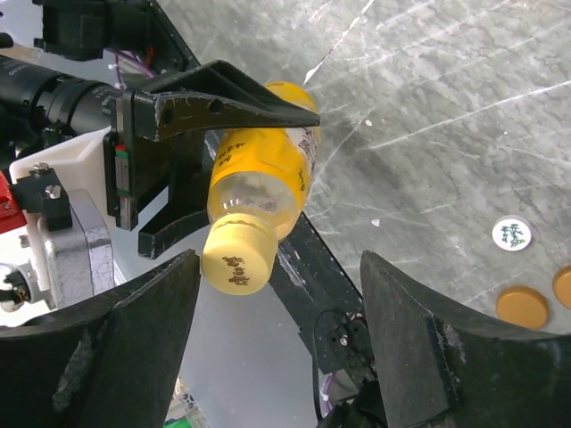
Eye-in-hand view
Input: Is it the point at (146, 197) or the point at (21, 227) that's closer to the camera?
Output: The point at (21, 227).
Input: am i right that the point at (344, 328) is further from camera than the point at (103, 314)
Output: Yes.
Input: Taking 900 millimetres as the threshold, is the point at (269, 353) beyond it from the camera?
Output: No.
